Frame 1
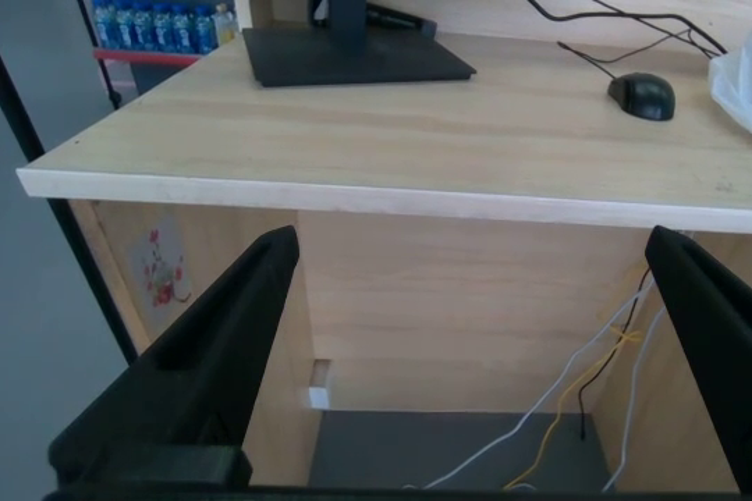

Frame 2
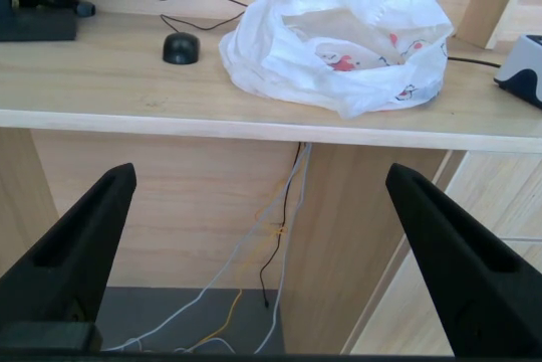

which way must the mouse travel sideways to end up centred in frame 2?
Right
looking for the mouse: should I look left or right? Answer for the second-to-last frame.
Right
